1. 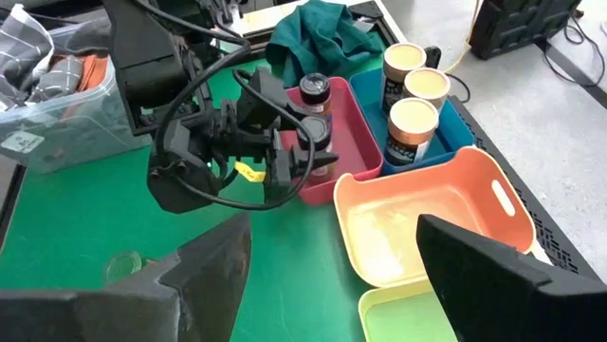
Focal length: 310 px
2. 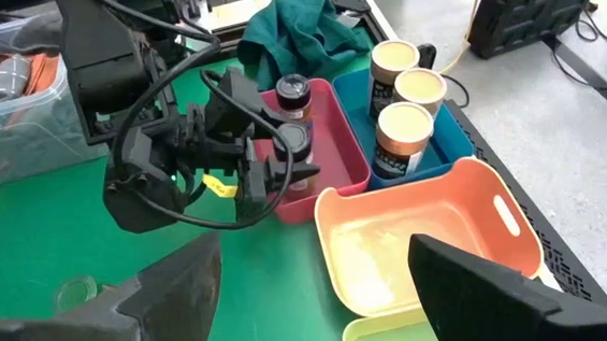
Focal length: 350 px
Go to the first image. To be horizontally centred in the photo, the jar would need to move left.
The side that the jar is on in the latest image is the right.
